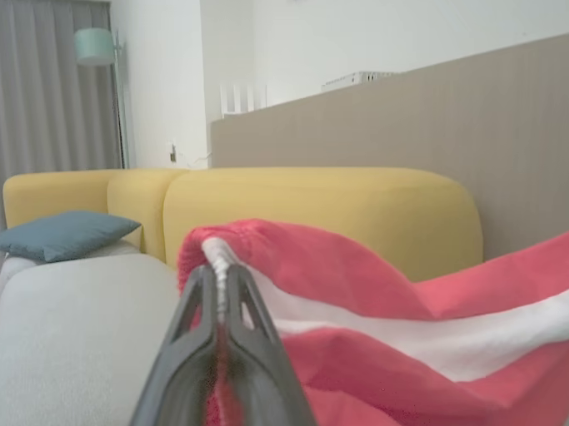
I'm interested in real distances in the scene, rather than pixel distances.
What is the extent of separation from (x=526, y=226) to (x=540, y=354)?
27.32 inches

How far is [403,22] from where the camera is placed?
127.6cm

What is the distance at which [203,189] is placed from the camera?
1.29 m

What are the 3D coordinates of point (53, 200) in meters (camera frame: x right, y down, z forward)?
(-1.470, -0.085, 2.422)

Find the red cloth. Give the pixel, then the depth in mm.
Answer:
(420,391), 128 mm

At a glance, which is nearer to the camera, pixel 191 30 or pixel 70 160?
pixel 191 30

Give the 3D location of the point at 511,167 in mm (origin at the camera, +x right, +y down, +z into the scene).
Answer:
(408, -80, 808)

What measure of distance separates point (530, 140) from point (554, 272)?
651 mm

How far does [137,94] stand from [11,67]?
1136 millimetres

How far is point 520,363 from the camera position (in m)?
0.17

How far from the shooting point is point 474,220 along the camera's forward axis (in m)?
0.80

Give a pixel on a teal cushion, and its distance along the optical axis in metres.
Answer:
[62, 233], 1.505 metres

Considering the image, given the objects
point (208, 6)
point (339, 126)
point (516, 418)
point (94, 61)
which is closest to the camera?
point (516, 418)

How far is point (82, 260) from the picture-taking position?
1.40m

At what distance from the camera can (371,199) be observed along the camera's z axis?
28.29 inches

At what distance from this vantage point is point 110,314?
86.9 cm

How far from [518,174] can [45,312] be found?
1036 mm

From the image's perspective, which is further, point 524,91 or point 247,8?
point 247,8

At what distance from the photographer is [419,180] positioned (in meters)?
0.76
